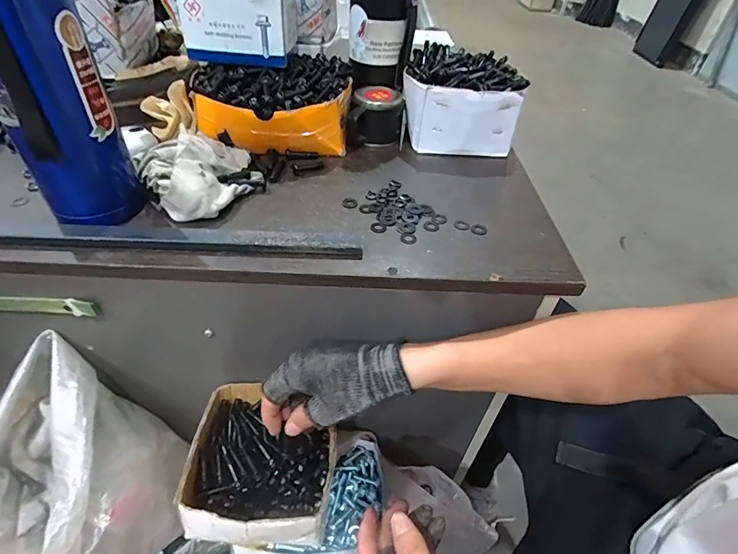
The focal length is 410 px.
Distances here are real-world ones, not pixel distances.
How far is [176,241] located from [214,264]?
42 mm

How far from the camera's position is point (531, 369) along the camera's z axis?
35.1 centimetres

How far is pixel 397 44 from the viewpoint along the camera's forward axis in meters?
0.512

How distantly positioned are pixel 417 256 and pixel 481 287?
6.3 centimetres

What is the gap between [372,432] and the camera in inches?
21.53

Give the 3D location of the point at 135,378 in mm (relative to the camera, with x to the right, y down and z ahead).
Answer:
(-267, 116, 469)

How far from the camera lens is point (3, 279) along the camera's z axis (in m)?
0.359

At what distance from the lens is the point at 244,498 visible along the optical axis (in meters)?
0.413

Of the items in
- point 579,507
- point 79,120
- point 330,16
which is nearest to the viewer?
point 79,120

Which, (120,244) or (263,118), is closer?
(120,244)

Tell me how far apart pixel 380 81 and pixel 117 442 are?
0.516 m

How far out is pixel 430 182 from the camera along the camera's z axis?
0.463 meters

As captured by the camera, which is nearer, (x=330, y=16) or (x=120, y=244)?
(x=120, y=244)

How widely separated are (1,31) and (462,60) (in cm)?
45.4

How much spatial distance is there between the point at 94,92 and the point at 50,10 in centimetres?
5.6

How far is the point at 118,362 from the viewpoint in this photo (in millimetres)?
445

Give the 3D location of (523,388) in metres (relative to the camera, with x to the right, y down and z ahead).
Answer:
(0.137, 0.099, 0.364)

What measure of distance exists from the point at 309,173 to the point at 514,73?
11.49 inches

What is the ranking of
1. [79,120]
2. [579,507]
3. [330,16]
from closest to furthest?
1. [79,120]
2. [579,507]
3. [330,16]

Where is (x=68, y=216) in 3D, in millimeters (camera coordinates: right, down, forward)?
(-270, -54, 369)

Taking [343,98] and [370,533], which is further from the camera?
[343,98]

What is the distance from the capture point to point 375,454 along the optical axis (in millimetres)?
540

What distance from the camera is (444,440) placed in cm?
57.8
